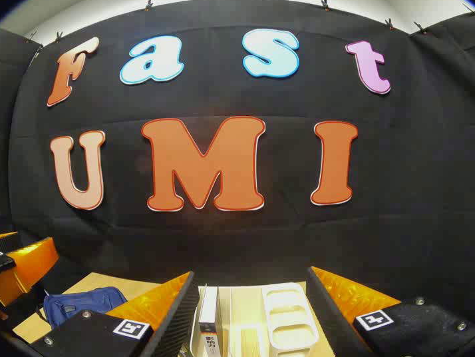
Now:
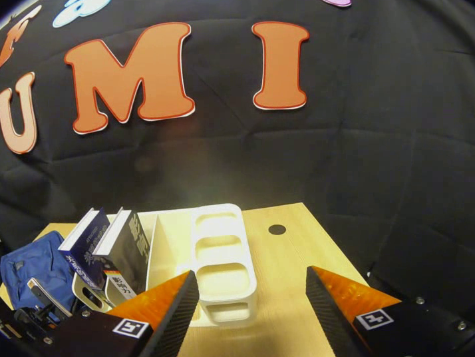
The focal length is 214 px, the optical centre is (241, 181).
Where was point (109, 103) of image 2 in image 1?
[187, 188]
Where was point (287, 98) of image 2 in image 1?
[337, 195]
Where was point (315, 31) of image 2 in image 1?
[362, 126]
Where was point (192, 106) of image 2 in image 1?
[262, 202]
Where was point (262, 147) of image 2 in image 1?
[314, 234]
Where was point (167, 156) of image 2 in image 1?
[234, 239]
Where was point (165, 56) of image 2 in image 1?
[243, 154]
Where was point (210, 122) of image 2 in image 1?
[272, 212]
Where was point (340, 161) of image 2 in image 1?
[374, 241]
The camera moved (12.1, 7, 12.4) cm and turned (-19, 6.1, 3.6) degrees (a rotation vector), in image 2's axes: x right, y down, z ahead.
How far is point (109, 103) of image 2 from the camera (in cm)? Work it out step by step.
Same point in image 1: (187, 188)
Lens distortion: too large to triangulate
Depth ~ 46.1 cm
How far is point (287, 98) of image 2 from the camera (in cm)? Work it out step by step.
Same point in image 1: (337, 195)
Lens distortion: too large to triangulate
Depth ~ 56.2 cm
